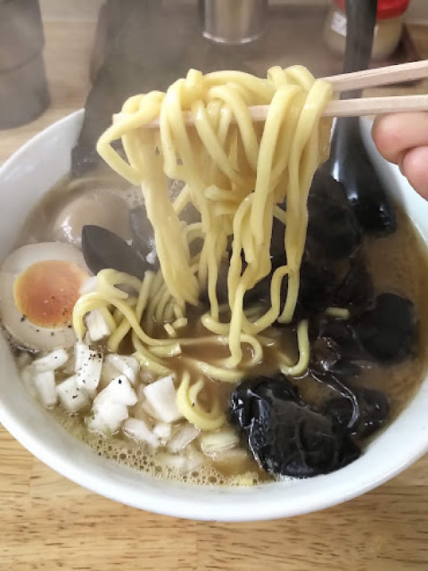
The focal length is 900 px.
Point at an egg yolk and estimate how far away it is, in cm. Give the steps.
Pixel: (48, 292)
Endpoints: (24, 316), (75, 265)
Size in pixels = √((75 − 24)² + (316 − 265)²) = 72 px
Actual size ≈ 3.0 cm
Distance from the camera = focal length × actual size ÷ size in pixels = 900 × 3.0 ÷ 72 = 37.5 cm
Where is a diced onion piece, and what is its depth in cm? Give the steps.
Pixel: (88, 368)
Endpoints: (87, 345), (91, 397)
Size in pixels = √((91 − 87)² + (397 − 345)²) = 52 px
Actual size ≈ 2.1 cm
Distance from the camera = focal length × actual size ÷ size in pixels = 900 × 2.1 ÷ 52 = 36.3 cm
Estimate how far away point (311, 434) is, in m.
0.332
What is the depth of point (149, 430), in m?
0.352
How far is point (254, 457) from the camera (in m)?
0.345
